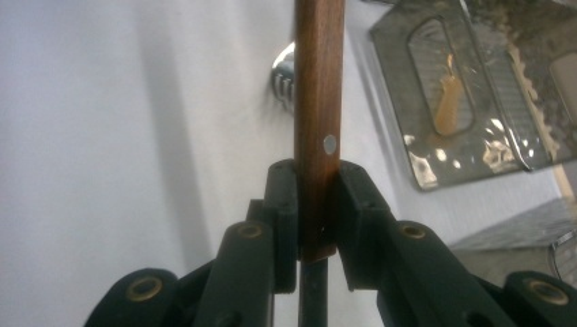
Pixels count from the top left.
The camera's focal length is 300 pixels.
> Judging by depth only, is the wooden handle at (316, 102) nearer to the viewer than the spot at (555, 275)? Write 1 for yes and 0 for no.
1
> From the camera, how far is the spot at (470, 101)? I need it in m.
0.188 m
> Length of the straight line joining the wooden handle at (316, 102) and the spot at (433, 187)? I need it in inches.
7.0 in
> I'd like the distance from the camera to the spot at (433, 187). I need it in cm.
22.2 cm
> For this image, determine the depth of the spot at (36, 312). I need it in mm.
114 mm
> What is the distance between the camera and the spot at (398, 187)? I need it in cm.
22.4 cm
